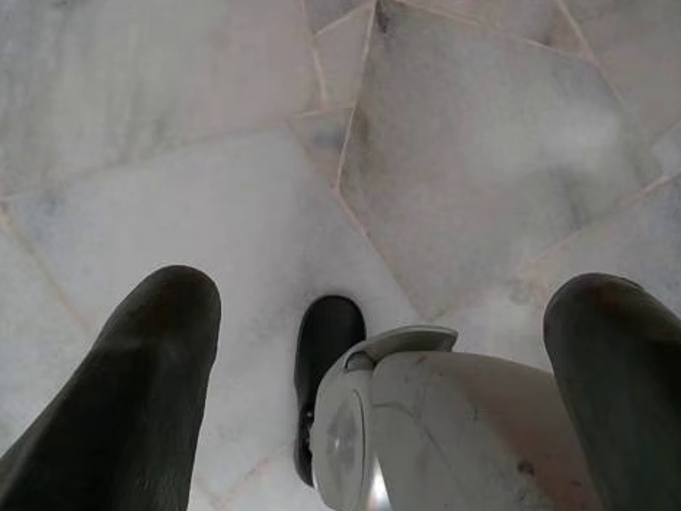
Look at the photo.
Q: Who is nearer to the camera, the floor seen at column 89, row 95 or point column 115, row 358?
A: point column 115, row 358
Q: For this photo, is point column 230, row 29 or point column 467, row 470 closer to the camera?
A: point column 467, row 470
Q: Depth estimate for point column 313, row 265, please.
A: around 0.623 m
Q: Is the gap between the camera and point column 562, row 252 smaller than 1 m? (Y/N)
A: Y
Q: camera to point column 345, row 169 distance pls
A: around 0.627 m
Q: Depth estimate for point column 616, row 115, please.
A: around 0.650 m
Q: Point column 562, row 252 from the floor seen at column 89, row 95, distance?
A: around 0.524 m
